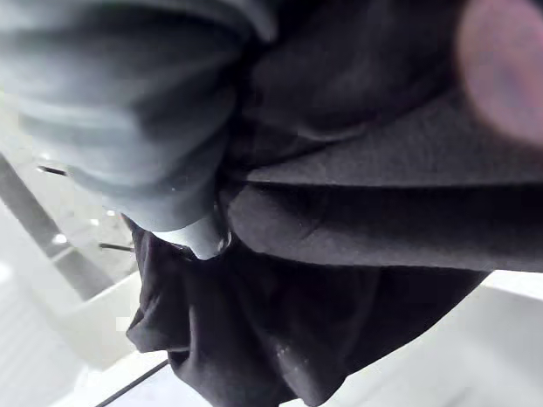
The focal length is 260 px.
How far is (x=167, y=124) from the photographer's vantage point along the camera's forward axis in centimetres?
4.7

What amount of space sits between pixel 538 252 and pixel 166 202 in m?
0.080

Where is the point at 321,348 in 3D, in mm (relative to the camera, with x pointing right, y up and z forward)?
(17, -50, 89)

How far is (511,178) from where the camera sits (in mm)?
52

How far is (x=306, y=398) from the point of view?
8.3cm

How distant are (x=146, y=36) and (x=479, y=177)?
6.3 centimetres

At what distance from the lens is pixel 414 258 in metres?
0.062

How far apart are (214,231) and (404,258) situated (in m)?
0.050

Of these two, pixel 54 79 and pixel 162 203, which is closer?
pixel 54 79

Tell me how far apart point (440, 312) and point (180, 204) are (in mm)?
111

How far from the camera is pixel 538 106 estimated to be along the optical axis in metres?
0.046

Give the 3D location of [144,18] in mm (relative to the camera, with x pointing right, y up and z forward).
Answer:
(-18, 26, 37)

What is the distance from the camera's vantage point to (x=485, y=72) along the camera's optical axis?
0.150 feet

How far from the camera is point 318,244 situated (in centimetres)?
6.5

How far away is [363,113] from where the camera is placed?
0.053 metres

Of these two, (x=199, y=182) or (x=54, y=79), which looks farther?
(x=199, y=182)

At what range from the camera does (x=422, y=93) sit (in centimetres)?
5.0

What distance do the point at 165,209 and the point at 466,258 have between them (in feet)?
0.228

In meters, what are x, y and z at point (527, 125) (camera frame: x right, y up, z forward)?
(0.045, 0.014, 0.047)

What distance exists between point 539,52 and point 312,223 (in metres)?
0.048
